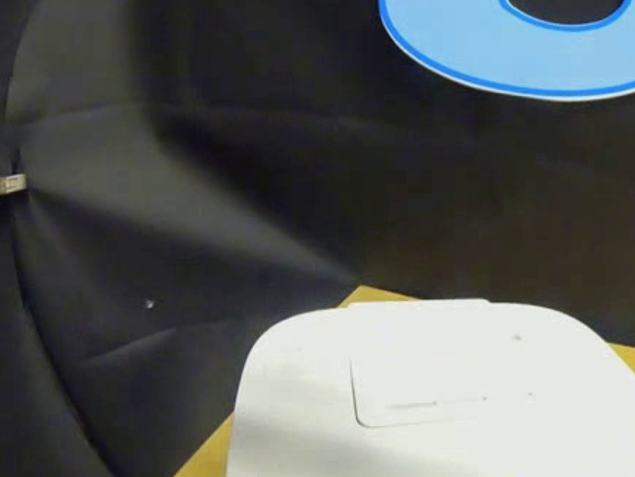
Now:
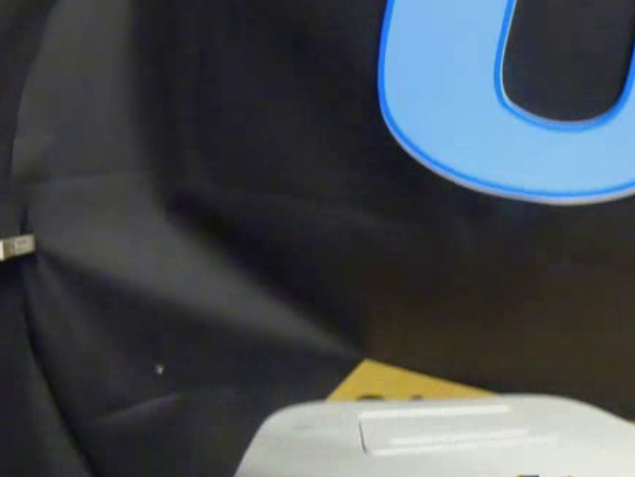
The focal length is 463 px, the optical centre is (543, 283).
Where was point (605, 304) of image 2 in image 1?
[607, 215]
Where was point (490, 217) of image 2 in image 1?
[490, 123]
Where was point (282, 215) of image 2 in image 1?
[277, 133]
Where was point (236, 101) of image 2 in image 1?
[233, 23]
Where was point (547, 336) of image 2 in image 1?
[547, 251]
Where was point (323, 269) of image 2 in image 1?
[318, 187]
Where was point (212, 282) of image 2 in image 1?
[205, 210]
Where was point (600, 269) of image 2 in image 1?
[603, 177]
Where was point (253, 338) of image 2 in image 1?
[246, 267]
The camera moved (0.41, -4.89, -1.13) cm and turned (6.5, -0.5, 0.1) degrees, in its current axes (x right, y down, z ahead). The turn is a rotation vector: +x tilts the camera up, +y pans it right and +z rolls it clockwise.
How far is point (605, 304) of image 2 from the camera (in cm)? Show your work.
Match in image 1: (607, 215)
Lens distortion: too large to triangulate
Estimated depth: about 47.1 cm
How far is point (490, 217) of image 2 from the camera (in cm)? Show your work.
Match in image 1: (490, 123)
Lens distortion: too large to triangulate
Estimated depth: about 42.2 cm
